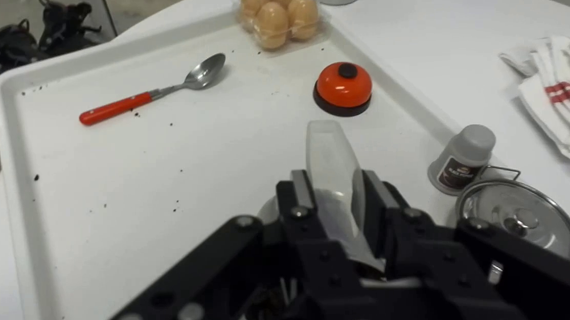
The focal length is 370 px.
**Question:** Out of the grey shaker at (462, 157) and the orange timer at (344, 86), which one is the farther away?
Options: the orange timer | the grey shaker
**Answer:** the orange timer

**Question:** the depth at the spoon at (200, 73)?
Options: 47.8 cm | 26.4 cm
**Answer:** 47.8 cm

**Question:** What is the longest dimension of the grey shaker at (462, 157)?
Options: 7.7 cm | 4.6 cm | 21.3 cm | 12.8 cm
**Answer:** 7.7 cm

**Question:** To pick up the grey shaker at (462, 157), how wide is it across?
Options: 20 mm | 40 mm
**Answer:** 40 mm

